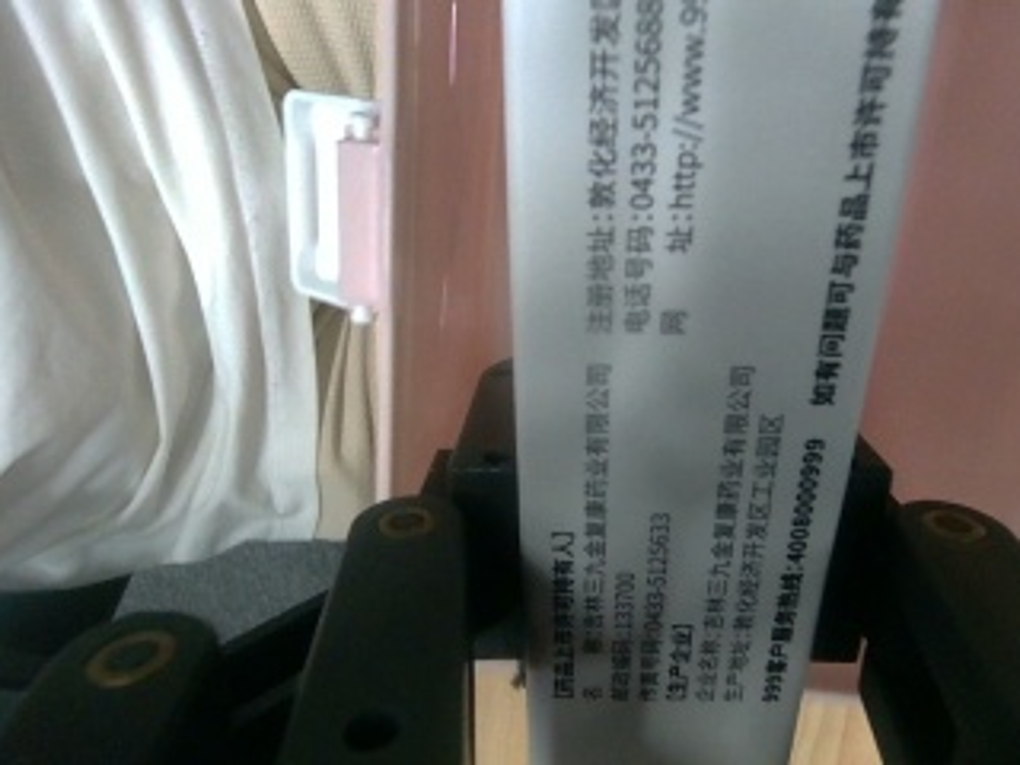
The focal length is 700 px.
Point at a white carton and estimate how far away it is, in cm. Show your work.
Position in the image: (693, 320)
Opposite edges: (517, 382), (865, 382)
Apparent size = 865 - 517 = 348 px
Physical size: about 3.3 cm
Distance = focal length * physical size / apparent size = 700 * 3.3 / 348 = 6.6 cm
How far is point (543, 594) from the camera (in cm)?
7.7
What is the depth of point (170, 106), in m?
0.251
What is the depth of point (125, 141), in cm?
25.4
